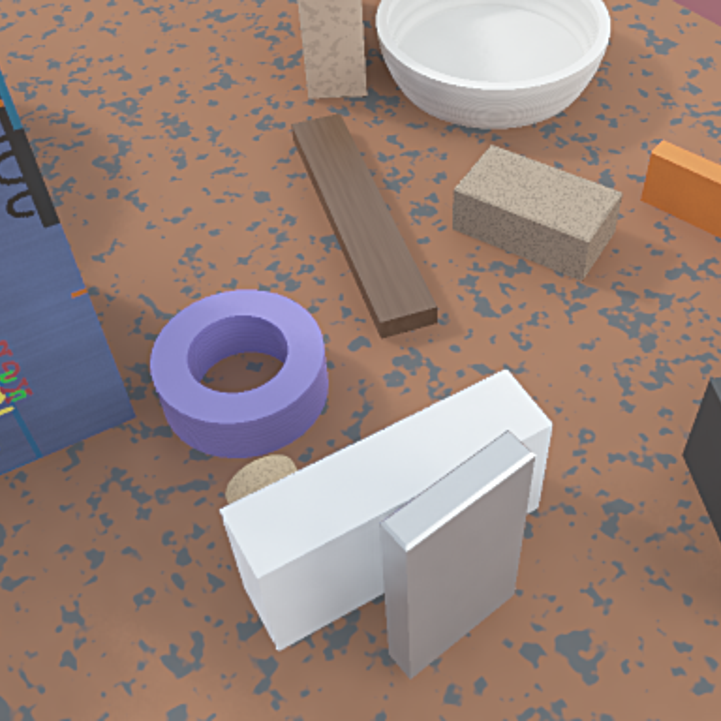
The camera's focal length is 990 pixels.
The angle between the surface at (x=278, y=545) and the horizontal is 0°.
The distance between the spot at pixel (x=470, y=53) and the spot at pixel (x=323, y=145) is 9 centimeters.
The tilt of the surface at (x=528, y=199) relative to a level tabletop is 0°.
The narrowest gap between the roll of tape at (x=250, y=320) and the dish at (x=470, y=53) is 12 centimeters.
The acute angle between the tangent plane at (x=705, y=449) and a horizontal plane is 90°.
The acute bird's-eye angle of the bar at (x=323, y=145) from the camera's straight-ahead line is 14°.
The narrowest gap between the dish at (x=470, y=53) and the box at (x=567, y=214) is 3 centimeters.
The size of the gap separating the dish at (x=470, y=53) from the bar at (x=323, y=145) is 3 centimeters.
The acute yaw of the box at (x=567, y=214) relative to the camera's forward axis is 54°.
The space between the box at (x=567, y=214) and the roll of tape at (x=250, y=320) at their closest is 8 centimeters.
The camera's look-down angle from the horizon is 51°.
